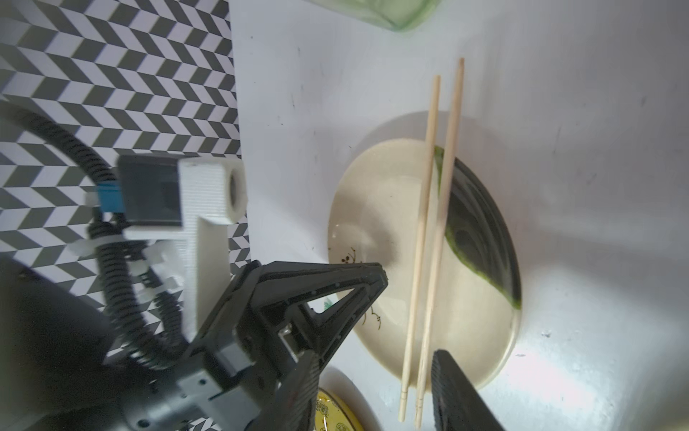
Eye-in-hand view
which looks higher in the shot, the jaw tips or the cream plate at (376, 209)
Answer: The cream plate at (376, 209)
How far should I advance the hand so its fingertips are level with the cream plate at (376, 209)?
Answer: 10.4 centimetres
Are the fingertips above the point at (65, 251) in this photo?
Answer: Nope
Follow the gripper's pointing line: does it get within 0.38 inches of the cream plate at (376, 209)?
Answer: Nope
